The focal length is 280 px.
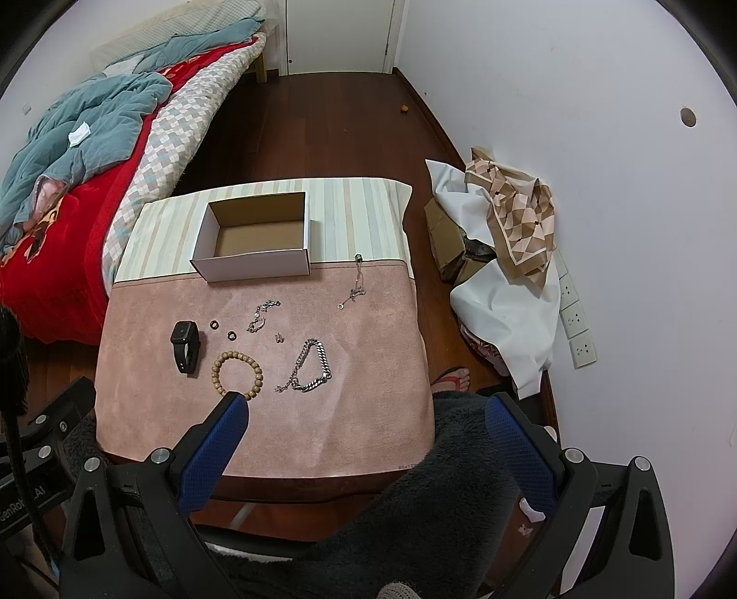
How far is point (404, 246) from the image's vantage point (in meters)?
0.497

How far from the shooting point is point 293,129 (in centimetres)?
130.8

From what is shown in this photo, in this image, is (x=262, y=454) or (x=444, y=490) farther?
(x=262, y=454)

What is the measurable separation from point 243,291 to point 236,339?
0.266 ft

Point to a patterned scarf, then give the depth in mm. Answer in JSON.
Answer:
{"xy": [521, 221], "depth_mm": 723}

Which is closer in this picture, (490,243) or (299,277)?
(299,277)

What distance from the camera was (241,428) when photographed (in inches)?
3.77

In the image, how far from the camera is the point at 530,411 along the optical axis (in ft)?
2.664

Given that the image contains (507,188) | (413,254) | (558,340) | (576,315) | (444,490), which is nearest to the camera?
(444,490)

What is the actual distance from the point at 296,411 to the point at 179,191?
1301mm

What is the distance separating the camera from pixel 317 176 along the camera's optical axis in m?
1.159

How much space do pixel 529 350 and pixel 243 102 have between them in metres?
2.207

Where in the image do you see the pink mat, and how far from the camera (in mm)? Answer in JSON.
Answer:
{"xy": [369, 415], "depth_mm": 374}

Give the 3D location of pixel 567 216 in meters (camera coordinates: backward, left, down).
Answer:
(-0.642, -0.589, -0.283)

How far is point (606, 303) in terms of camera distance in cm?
54.8

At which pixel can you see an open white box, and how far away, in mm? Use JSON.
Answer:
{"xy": [258, 267], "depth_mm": 410}

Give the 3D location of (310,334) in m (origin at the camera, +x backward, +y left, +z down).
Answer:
(-0.410, 0.082, 0.032)

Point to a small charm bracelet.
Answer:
(261, 316)

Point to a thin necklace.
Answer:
(359,283)

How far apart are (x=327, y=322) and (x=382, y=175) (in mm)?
1020

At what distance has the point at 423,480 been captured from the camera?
0.287 m

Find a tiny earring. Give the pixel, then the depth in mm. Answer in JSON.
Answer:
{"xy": [277, 339], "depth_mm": 398}

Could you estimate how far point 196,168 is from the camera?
1.140 metres
